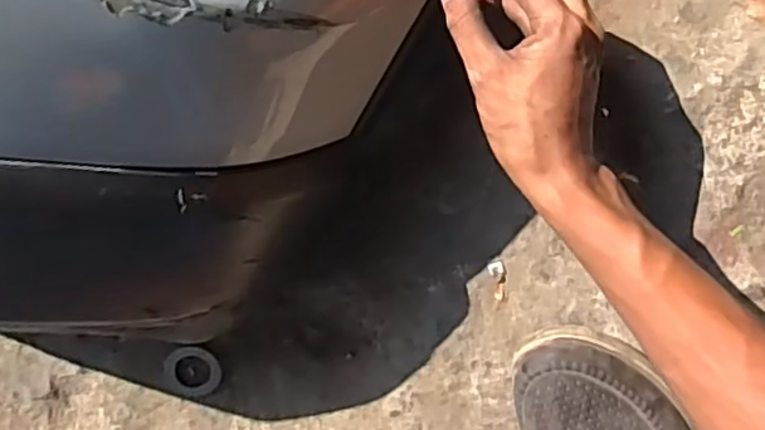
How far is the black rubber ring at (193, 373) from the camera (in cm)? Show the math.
Edges: (164, 373), (223, 373)
Actual size ≈ 4.7 cm
Apparent size = 223 - 164 = 59 px
Focal length ≈ 740 px
Distance = focal length · actual size / apparent size = 740 · 4.7 / 59 = 58.9 cm
